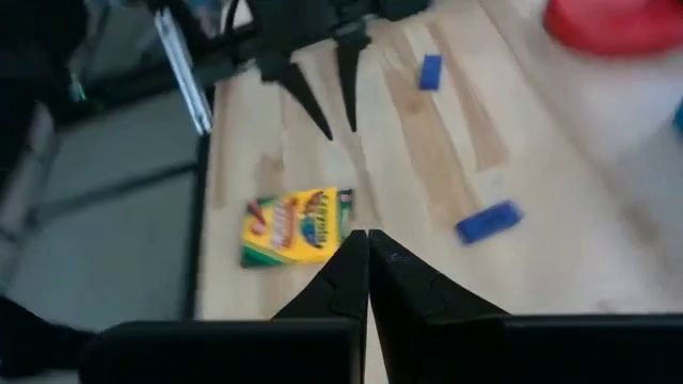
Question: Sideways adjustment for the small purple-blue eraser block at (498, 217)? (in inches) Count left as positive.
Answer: -4.8

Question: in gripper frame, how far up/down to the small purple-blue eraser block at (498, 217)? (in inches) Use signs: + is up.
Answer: -2.6

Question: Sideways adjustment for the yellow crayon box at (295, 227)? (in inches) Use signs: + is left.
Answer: 2.1

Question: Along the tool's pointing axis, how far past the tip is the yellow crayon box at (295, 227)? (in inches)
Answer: 8.3

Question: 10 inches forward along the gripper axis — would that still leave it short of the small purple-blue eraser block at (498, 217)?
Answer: No

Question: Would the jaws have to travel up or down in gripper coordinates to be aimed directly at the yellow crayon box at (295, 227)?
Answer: down

